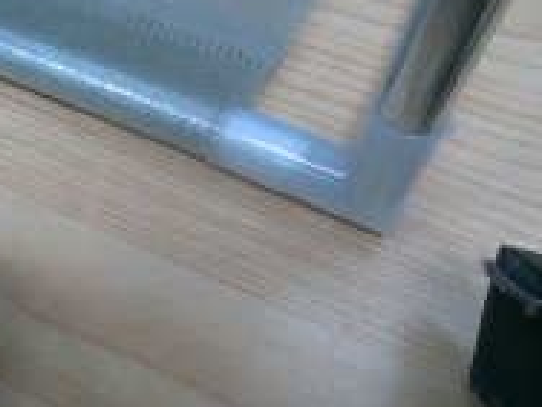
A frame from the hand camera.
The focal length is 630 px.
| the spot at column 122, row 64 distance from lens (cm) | 13 |
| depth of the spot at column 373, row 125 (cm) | 10 |
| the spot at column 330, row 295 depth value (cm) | 11 |
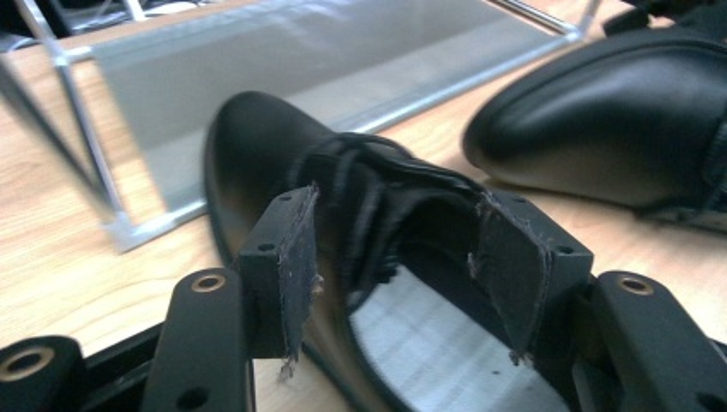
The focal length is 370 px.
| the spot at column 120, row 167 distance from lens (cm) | 28 |
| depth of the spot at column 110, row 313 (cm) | 21 |
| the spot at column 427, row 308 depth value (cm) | 21 |
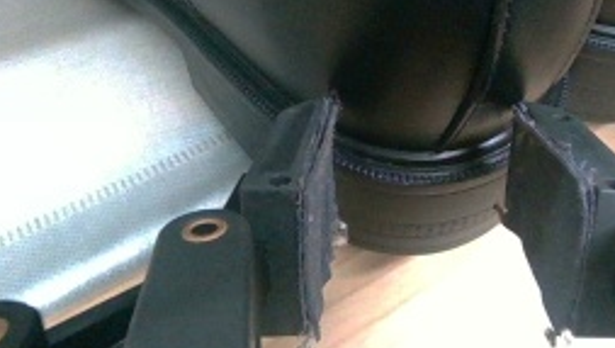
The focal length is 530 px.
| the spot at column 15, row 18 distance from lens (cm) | 19 |
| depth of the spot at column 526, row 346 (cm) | 14 |
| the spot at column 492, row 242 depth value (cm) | 16 |
